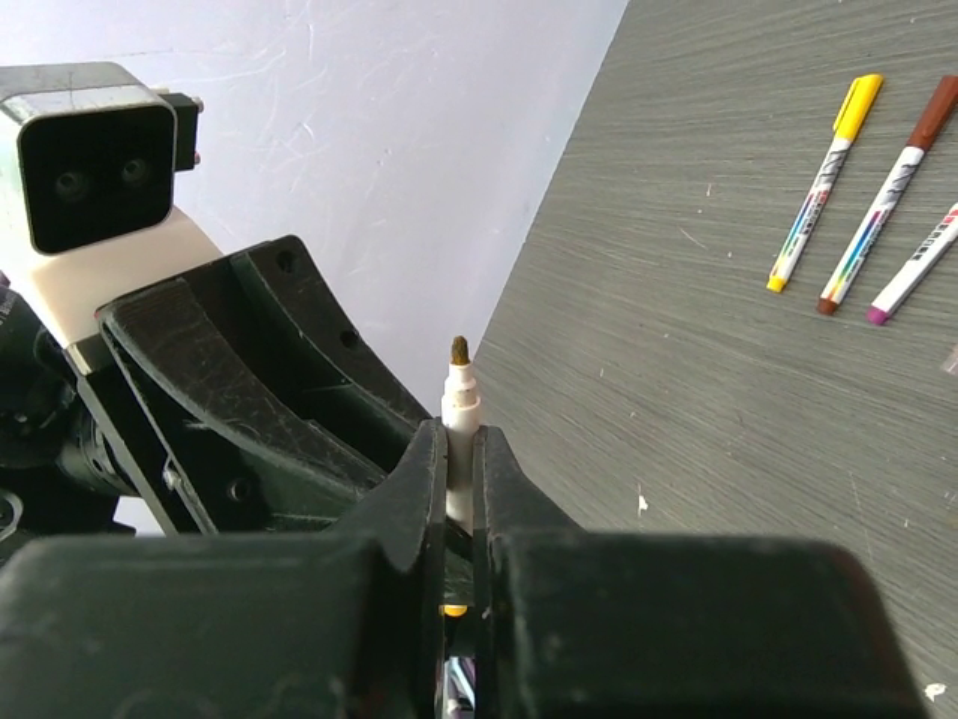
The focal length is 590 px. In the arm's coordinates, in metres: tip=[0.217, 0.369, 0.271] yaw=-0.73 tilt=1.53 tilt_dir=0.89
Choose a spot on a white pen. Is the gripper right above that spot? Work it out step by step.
White pen: at (943, 235)
Where the gripper would land: (933, 590)
Offset right in the picture ~ 0.079 m
Offset up in the picture ~ 0.154 m
Picture right, in the arm's axes = (cos(yaw), sin(yaw)) = (cos(-0.73), sin(-0.73)) = (0.745, -0.667)
Picture up, in the arm's axes = (-sin(yaw), cos(yaw)) = (0.667, 0.745)
Move = offset right * picture right + offset up * picture up = 0.079 * (0.745, -0.667) + 0.154 * (0.667, 0.745) = (0.162, 0.062) m
Target = tip + move = (0.217, 0.369) + (0.162, 0.062) = (0.379, 0.431) m
Distance to move = sqrt(0.162**2 + 0.062**2) = 0.173 m
Lined up (within 0.02 m)? 0.173 >= 0.02, so no
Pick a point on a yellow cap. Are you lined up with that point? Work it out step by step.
Yellow cap: at (865, 86)
Where the gripper would land: (933, 590)
Offset right in the picture ~ 0.091 m, ignoring height (the point only appears left of the landing spot because of the viewpoint)
Offset up in the picture ~ 0.273 m
Picture right, in the arm's axes = (cos(yaw), sin(yaw)) = (cos(-0.73), sin(-0.73)) = (0.745, -0.667)
Picture up, in the arm's axes = (-sin(yaw), cos(yaw)) = (0.667, 0.745)
Move = offset right * picture right + offset up * picture up = 0.091 * (0.745, -0.667) + 0.273 * (0.667, 0.745) = (0.250, 0.143) m
Target = tip + move = (0.217, 0.369) + (0.250, 0.143) = (0.467, 0.512) m
Distance to move = sqrt(0.250**2 + 0.143**2) = 0.288 m
Lined up (within 0.02 m)? 0.288 >= 0.02, so no
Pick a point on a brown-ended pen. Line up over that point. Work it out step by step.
Brown-ended pen: at (909, 153)
Where the gripper would land: (933, 590)
Offset right in the picture ~ 0.087 m, ignoring height (the point only appears left of the landing spot because of the viewpoint)
Offset up in the picture ~ 0.211 m
Picture right, in the arm's axes = (cos(yaw), sin(yaw)) = (cos(-0.73), sin(-0.73)) = (0.745, -0.667)
Picture up, in the arm's axes = (-sin(yaw), cos(yaw)) = (0.667, 0.745)
Move = offset right * picture right + offset up * picture up = 0.087 * (0.745, -0.667) + 0.211 * (0.667, 0.745) = (0.206, 0.099) m
Target = tip + move = (0.217, 0.369) + (0.206, 0.099) = (0.423, 0.468) m
Distance to move = sqrt(0.206**2 + 0.099**2) = 0.229 m
Lined up before moving (within 0.02 m)? 0.229 >= 0.02, so no
